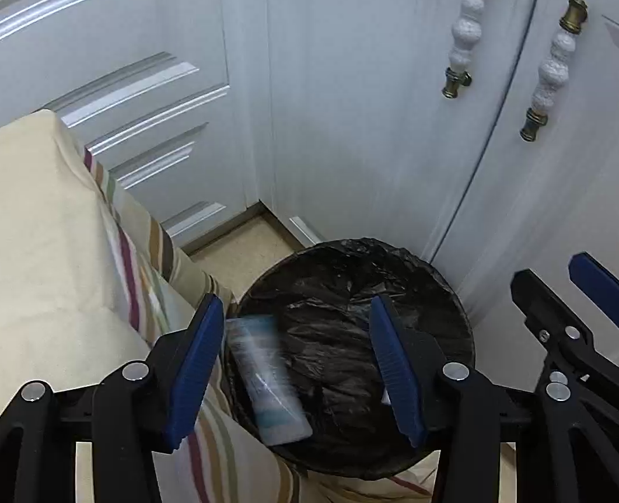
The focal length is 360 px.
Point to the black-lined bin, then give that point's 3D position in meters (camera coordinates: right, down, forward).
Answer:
(355, 344), at (0.057, 0.118, 0.442)

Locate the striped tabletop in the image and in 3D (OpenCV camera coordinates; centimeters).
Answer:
(4, 245), at (-17.0, 0.2, 14.8)

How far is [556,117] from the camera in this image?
21.6cm

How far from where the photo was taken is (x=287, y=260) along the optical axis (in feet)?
1.390

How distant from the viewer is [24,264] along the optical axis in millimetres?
142

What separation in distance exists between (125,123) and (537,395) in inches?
21.74

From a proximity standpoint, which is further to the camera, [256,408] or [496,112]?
[256,408]

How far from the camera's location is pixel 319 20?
352 millimetres

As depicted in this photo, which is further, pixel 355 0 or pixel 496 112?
pixel 355 0

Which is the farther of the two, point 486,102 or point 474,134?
point 474,134

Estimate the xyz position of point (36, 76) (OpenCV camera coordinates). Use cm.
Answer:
(-33.9, -20.6, 31.0)

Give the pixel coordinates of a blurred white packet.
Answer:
[268,386]

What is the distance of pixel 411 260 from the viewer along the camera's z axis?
0.420 m

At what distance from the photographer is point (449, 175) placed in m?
0.341

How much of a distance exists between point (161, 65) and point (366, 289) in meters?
0.426

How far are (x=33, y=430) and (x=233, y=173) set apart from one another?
67.1cm

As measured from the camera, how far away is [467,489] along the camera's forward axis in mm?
49

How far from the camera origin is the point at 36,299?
5.20 inches

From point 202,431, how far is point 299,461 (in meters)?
0.183

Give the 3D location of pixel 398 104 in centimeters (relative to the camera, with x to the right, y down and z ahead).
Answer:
(9.3, -14.8, 33.9)
